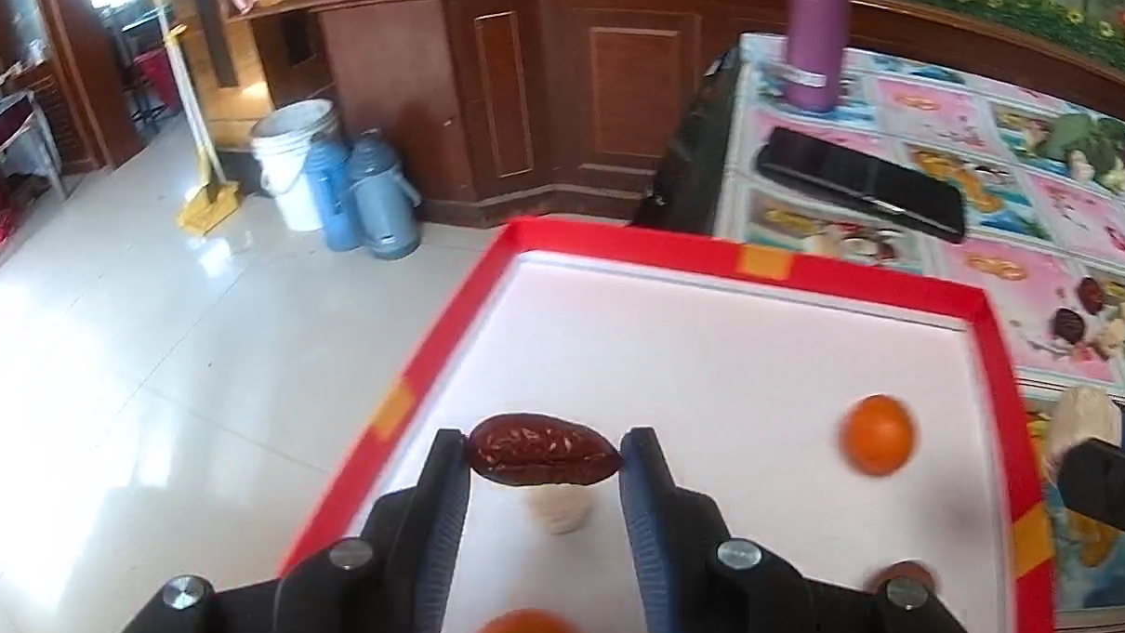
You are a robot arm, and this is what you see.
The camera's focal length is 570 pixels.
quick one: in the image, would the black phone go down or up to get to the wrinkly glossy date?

down

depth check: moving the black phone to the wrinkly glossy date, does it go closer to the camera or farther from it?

closer

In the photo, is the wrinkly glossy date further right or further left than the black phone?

left

